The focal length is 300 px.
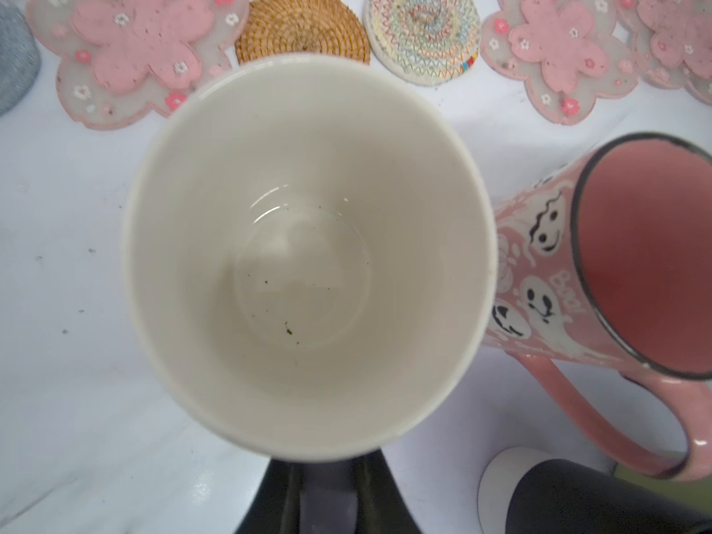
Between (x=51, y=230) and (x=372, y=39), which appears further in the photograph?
(x=372, y=39)

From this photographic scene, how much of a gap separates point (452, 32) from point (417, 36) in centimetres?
3.4

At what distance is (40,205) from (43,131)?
0.050 metres

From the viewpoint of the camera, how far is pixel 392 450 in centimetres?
20.4

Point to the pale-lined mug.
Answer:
[305, 258]

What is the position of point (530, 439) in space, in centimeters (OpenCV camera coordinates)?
(12.1, 11.3, 22.7)

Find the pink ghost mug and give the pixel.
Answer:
(625, 258)

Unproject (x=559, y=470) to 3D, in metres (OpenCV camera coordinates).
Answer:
(0.112, 0.106, 0.182)

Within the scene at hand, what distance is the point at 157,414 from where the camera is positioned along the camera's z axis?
0.177m

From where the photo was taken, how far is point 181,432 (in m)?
0.178

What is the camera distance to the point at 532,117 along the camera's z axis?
27.5 centimetres

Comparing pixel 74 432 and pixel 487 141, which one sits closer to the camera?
pixel 74 432

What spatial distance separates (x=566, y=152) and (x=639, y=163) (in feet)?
0.536

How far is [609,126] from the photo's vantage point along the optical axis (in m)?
0.292

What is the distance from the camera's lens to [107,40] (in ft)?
0.655

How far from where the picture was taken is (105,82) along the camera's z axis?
0.195 metres

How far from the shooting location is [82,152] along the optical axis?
187mm

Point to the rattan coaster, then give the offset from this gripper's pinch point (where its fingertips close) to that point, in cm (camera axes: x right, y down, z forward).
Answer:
[301,32], offset (-3.4, -22.5, 13.9)

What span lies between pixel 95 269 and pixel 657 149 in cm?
29.7

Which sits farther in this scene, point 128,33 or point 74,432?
point 128,33
